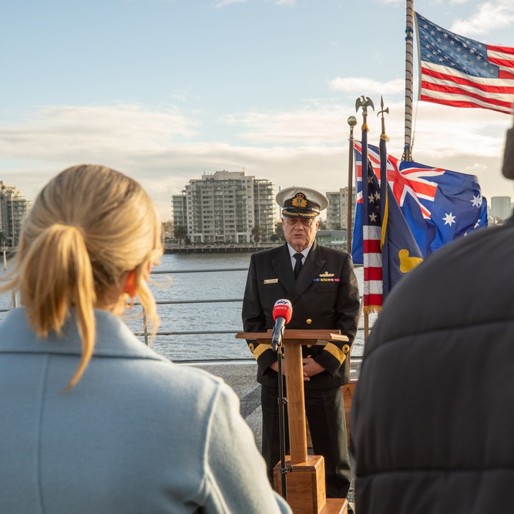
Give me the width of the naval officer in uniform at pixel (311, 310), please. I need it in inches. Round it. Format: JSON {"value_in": 20}
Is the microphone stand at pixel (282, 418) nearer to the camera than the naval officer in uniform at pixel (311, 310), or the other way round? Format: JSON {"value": "microphone stand"}
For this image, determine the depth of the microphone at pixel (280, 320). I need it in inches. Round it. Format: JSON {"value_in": 149}
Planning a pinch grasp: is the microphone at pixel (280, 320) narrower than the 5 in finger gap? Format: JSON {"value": true}
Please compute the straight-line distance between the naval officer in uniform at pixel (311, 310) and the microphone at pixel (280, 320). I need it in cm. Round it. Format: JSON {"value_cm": 106}
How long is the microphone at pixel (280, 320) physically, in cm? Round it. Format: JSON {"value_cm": 19}
